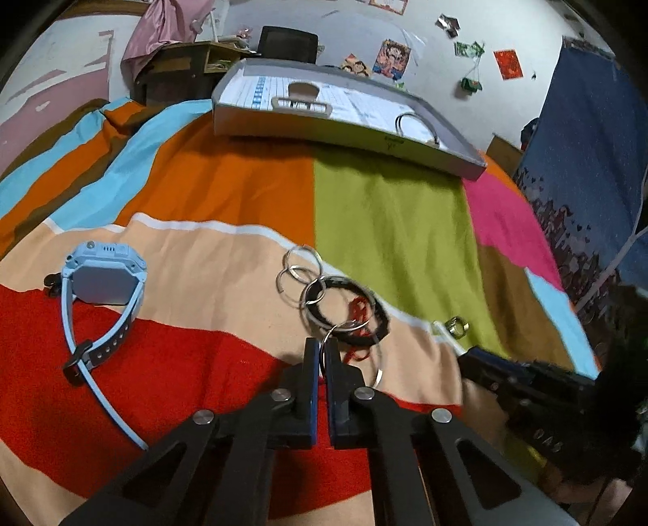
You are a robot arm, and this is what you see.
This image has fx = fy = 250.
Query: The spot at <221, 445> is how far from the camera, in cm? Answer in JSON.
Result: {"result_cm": 6}
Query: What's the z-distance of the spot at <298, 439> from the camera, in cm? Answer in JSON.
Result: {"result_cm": 6}
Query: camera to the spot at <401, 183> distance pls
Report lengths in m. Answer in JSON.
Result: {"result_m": 0.26}
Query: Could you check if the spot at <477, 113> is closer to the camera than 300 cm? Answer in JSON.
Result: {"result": true}
